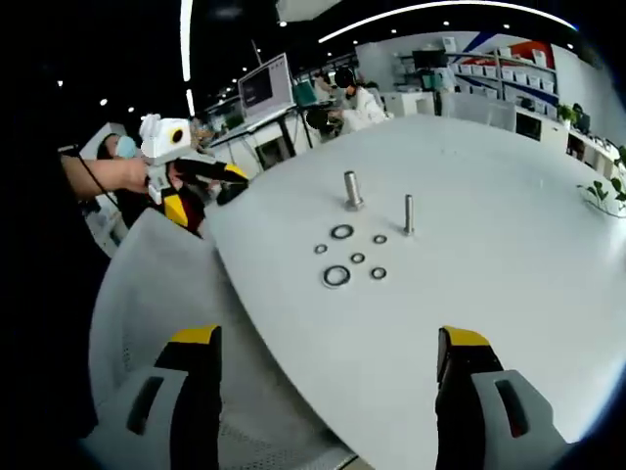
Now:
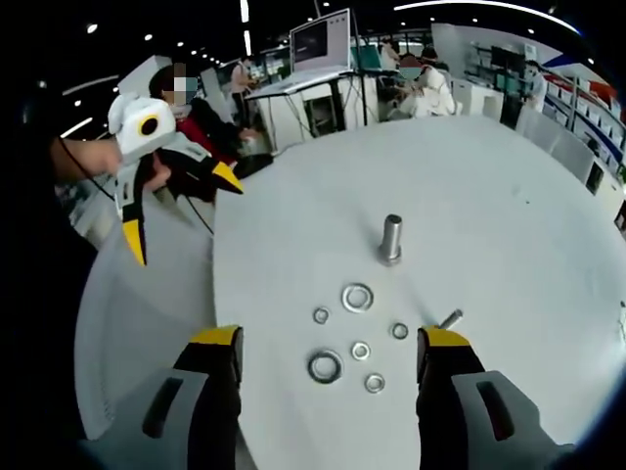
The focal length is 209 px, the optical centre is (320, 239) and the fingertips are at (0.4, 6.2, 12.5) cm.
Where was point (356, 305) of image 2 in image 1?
[342, 236]
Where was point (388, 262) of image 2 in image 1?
[356, 207]
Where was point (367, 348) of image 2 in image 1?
[363, 256]
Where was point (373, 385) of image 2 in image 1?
[378, 275]
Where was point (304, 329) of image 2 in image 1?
[311, 260]
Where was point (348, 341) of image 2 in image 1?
[347, 256]
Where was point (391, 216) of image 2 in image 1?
[347, 173]
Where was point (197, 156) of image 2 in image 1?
[209, 161]
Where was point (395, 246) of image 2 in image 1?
[357, 195]
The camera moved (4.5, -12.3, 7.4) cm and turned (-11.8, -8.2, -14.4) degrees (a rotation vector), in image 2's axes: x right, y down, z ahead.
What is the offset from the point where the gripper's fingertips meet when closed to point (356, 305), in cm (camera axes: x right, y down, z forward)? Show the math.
In image 1: (342, 236)
Lens distortion: small
With the camera's turn undone = (342, 236) rotated by (11.8, 8.2, 14.4) degrees = (379, 202)
Shift in y = 202 - 305 = -103 px
Pixels from centre = 202 - 239 = -37 px
Depth = (focal length × move down - pixels from centre × move ahead) / shift = (209 × (-12.3) - (-37) × 7.4) / (-103) = (-2570.7 - (-273.8)) / (-103) = -2296.9 / (-103) = 22.3 cm
Right of the camera ≈ 4.0 cm
Down from the camera ≈ 7.3 cm
From the fingertips = (right, down, depth) - fingertips = (4.0, 7.3, 22.3) - (0.4, 6.2, 12.5) = (3.6, 1.1, 9.8) cm
If I closed now, would that point be between the fingertips? no
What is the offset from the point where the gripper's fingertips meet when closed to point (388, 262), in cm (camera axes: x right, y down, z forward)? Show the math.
In image 1: (356, 207)
Lens distortion: small
With the camera's turn undone = (356, 207) rotated by (11.8, 8.2, 14.4) degrees = (404, 174)
Shift in y = 174 - 262 = -88 px
Pixels from centre = 174 - 239 = -65 px
Depth = (focal length × move down - pixels from centre × move ahead) / shift = (209 × (-12.3) - (-65) × 7.4) / (-88) = (-2570.7 - (-481)) / (-88) = -2089.7 / (-88) = 23.7 cm
Right of the camera ≈ 8.2 cm
Down from the camera ≈ 2.7 cm
From the fingertips = (right, down, depth) - fingertips = (8.2, 2.7, 23.7) - (0.4, 6.2, 12.5) = (7.8, -3.5, 11.2) cm
If I closed now, would that point be between the fingertips? no
